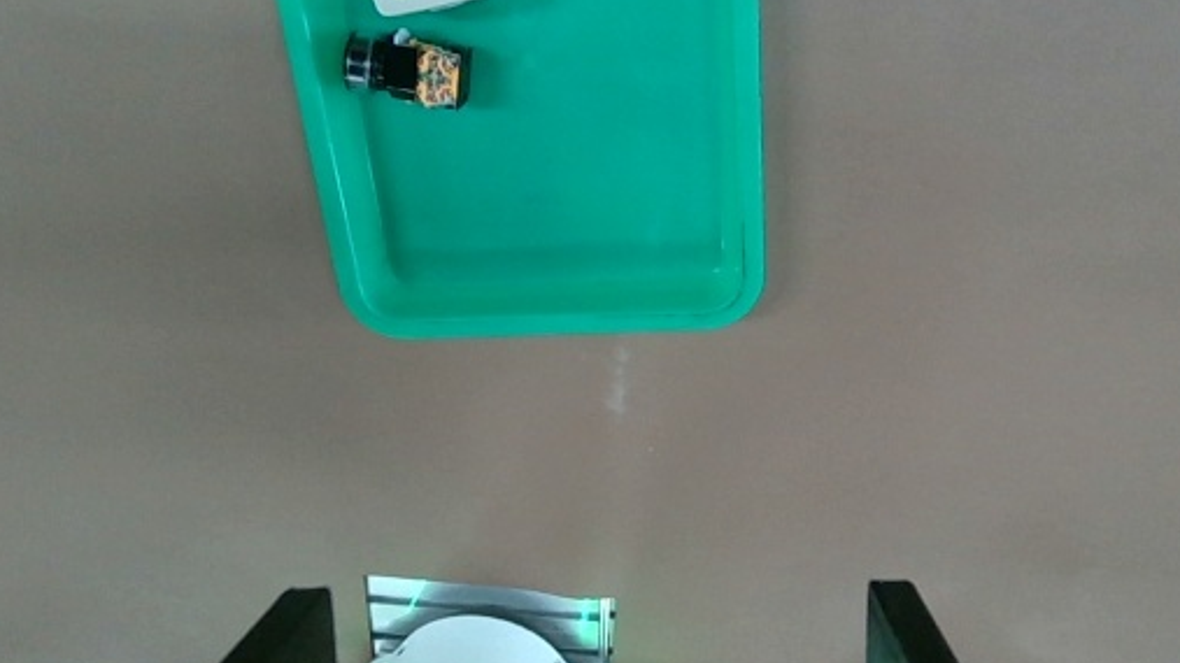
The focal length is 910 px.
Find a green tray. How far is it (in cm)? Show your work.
Pixel: (592, 196)
Edges: (290, 52), (759, 18)
Size in the image = sqrt((759 - 290)^2 + (52 - 18)^2) = 470 px
Actual size: about 26.1 cm
Distance from the camera = focal length * actual size / size in the image = 910 * 26.1 / 470 = 50.5 cm
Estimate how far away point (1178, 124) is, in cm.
52.3
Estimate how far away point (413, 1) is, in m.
0.468
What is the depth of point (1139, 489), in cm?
62.6
